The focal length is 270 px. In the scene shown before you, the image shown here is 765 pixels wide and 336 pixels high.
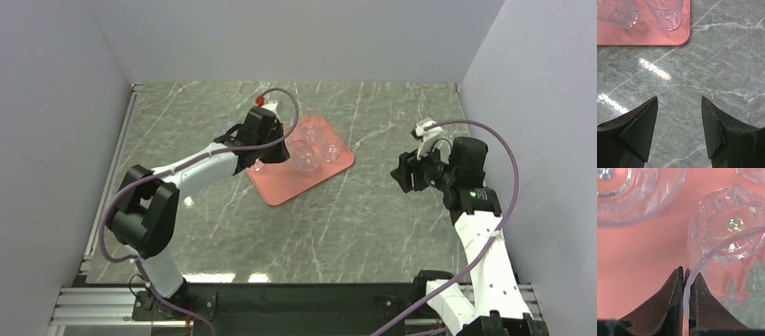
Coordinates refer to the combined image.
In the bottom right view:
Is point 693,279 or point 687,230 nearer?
point 693,279

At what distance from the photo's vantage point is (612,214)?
0.22 meters

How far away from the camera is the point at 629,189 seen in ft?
0.73

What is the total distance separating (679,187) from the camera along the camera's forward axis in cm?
23.5

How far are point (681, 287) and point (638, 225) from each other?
122 millimetres

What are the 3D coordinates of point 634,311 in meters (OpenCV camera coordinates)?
(-0.016, 0.020, 0.091)

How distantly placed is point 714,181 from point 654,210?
0.06m

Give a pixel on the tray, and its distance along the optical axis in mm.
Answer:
(621,264), 229 mm

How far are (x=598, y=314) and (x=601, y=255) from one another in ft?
0.16

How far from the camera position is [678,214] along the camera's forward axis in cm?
23.8

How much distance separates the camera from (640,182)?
0.22 metres

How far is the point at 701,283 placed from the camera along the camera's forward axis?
0.12 m

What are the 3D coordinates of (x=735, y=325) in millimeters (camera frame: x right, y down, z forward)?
(15, 21, 75)

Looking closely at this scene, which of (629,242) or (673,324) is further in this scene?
(629,242)

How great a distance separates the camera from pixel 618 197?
22.0 centimetres

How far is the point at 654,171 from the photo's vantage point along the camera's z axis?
0.741 ft

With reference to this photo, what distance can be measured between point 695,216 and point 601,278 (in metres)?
0.10
